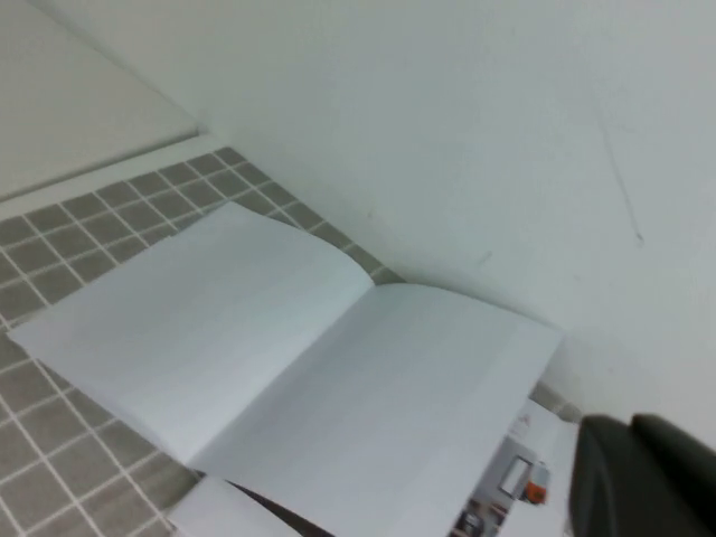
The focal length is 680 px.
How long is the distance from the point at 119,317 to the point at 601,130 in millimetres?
422

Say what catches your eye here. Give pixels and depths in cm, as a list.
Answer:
- page (382, 414): 54.2 cm

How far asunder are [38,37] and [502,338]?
69.7cm

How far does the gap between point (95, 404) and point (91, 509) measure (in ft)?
0.293

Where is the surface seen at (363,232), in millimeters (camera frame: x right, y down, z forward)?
(8, -56, 744)

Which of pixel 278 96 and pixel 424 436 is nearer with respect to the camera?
pixel 424 436

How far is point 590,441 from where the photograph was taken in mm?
110

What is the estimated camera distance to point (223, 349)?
0.596 m

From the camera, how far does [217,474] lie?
20.40 inches

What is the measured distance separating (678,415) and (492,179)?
0.252 metres

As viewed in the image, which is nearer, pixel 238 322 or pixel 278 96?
pixel 238 322

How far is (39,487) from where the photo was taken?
50.0 centimetres

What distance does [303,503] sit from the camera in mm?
484

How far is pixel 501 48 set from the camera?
0.491 metres

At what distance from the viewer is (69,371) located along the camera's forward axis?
21.98 inches

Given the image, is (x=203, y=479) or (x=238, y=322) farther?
(x=238, y=322)

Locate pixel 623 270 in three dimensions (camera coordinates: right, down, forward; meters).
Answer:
(0.208, -0.010, 0.530)

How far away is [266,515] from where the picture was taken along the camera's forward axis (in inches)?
19.65
